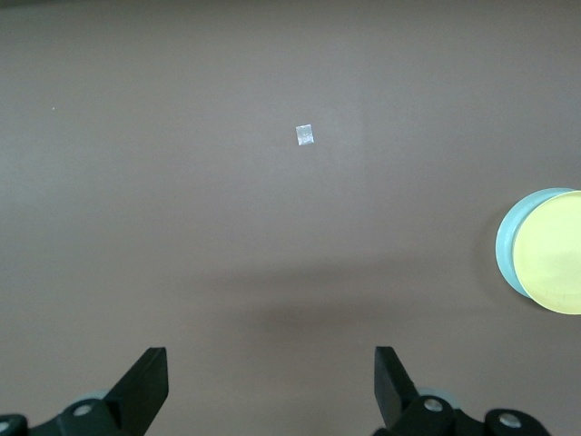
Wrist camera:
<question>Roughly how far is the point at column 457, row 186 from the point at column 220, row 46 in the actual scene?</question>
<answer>431 millimetres</answer>
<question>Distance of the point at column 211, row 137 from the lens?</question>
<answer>564 millimetres</answer>
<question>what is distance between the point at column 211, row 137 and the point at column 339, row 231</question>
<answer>255 millimetres</answer>
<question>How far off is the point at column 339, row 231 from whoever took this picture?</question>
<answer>569 millimetres</answer>
